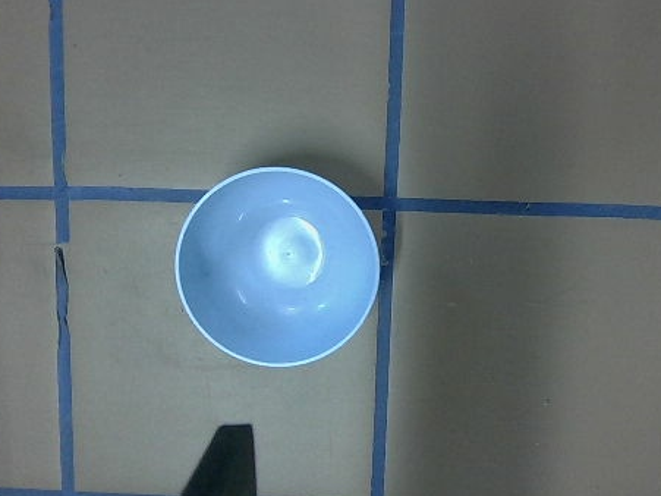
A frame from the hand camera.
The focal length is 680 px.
Report the depth value at the blue bowl at (277, 260). A rough figure will do. 50 cm.
The blue bowl at (277, 260) — how wide is it in reality? A rough figure will do. 13 cm.
